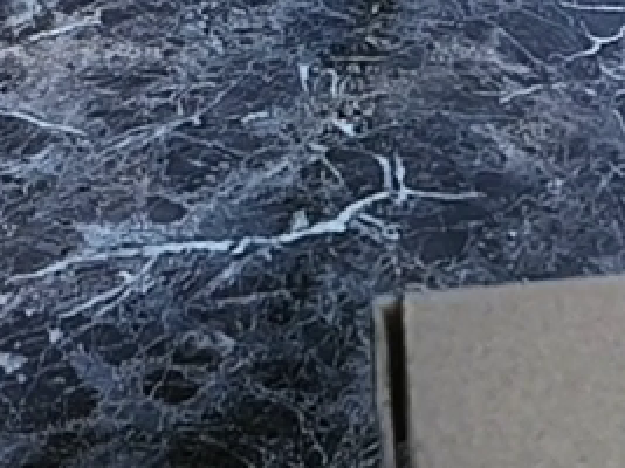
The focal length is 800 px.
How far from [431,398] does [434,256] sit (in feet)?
0.939

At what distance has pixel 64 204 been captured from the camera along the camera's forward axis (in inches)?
12.75

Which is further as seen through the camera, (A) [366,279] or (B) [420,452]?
(A) [366,279]

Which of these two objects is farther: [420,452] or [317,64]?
[317,64]

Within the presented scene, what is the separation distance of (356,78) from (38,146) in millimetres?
182

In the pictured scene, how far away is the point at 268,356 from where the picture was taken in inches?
11.90

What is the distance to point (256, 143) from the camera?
0.381m

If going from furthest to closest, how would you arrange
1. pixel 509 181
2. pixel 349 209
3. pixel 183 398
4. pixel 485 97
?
pixel 485 97 > pixel 509 181 > pixel 349 209 > pixel 183 398

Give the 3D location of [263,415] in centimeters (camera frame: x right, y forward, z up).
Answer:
(-1.8, 28.5, -6.5)

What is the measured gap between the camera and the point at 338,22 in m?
0.472

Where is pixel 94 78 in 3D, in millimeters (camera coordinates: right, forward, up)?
(-107, 379, 75)

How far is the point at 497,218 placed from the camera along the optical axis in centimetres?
39.2

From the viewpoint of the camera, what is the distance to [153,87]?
38.8cm

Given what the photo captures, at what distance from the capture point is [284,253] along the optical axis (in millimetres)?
339

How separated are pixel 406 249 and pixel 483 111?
133mm

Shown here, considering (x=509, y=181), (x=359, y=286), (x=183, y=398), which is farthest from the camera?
(x=509, y=181)

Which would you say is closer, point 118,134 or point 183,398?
point 183,398

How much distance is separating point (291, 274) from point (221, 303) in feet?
0.114

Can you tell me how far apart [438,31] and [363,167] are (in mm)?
156

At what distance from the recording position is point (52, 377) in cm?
27.1

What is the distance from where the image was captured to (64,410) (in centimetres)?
26.5

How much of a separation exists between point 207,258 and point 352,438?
0.310 ft

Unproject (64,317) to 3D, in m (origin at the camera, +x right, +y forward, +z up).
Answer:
(-0.093, 0.289, -0.031)
